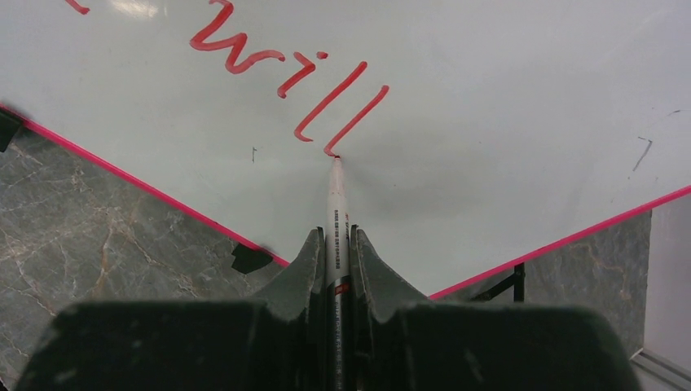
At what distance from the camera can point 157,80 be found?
16.1 centimetres

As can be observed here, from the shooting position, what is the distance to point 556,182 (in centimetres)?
19.2

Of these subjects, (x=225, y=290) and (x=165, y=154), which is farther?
(x=225, y=290)

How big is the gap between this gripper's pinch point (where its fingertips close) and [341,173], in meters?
0.038

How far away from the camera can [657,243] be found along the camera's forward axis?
1.713 ft

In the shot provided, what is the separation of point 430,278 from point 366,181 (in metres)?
0.108

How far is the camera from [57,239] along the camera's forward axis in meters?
0.219

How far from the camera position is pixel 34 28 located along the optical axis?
0.481ft

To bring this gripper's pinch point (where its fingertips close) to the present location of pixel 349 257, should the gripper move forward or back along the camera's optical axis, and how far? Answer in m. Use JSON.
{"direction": "back", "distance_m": 0.046}

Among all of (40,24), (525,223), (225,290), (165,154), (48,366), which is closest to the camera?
(48,366)

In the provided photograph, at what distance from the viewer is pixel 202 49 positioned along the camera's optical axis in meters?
0.150

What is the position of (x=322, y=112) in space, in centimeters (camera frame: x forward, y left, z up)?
(16.9, 1.0, 4.0)

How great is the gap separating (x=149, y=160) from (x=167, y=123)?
31 mm

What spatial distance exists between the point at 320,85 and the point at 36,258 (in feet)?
0.685

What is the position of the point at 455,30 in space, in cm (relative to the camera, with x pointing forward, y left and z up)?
(14.0, -4.5, 6.7)

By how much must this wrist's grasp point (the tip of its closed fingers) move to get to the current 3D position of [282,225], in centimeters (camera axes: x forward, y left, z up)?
(7.8, 3.8, -0.2)

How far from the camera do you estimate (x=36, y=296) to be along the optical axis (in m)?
0.221

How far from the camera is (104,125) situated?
0.180 meters

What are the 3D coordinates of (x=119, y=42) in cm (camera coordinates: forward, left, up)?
(15.0, 9.6, 6.6)

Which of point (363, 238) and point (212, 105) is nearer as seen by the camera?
point (363, 238)

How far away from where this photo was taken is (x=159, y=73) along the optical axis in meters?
0.159

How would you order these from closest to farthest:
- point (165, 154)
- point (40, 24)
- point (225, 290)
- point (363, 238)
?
point (363, 238), point (40, 24), point (165, 154), point (225, 290)

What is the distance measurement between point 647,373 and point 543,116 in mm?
671

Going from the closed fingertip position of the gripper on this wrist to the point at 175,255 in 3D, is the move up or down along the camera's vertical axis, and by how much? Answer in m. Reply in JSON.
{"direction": "down", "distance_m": 0.025}

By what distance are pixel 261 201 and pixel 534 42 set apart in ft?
0.525

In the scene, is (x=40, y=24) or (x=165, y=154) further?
(x=165, y=154)

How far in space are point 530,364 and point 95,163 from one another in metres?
0.233
